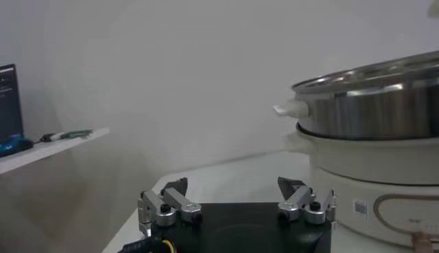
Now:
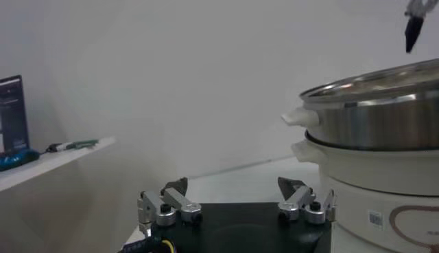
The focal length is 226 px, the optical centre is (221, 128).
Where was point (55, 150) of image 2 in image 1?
[49, 139]
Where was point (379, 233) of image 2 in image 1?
[365, 222]
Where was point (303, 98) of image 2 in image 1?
[295, 90]
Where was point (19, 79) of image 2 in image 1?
[13, 68]
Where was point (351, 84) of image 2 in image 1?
[343, 78]
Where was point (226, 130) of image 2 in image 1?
[221, 122]
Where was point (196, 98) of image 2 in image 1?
[192, 90]
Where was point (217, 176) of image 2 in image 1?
[211, 167]
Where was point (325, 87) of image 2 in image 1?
[317, 80]
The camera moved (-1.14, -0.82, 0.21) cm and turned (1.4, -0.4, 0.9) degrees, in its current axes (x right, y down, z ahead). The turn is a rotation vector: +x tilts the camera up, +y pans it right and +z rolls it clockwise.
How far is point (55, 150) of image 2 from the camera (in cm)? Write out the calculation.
In image 1: (49, 139)
Lens distortion: small
With the camera's turn undone = (49, 139) rotated by (-1.4, 0.4, -0.9) degrees = (51, 147)
Shift in x = 51 - 55 = -4 px, too small to triangulate
Depth by eye: about 62.7 cm
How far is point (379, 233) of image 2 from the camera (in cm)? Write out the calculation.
In image 1: (365, 222)
Lens distortion: small
With the camera's turn undone = (365, 222) rotated by (-1.4, 0.4, -0.9) degrees = (370, 227)
Shift in x = 370 - 379 = -9 px, too small to triangulate
Depth by eye: about 29.7 cm
